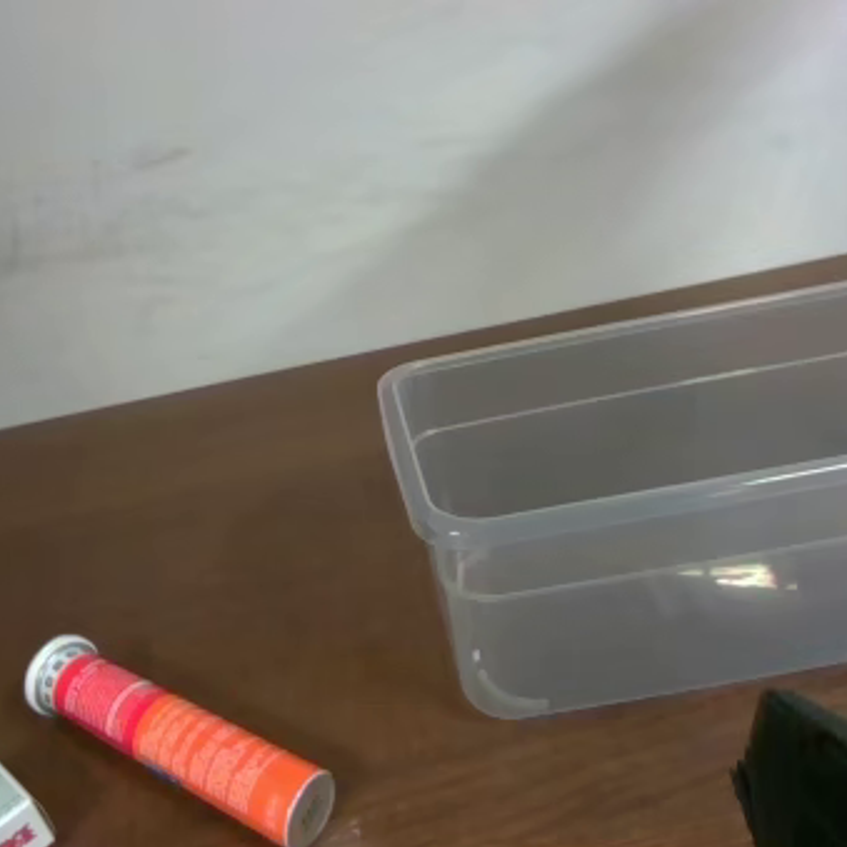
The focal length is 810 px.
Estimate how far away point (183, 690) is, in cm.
34.4
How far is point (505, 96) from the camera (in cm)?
56.1
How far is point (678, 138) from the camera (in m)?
0.591
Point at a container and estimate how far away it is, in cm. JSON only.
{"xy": [803, 478], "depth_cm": 24.7}
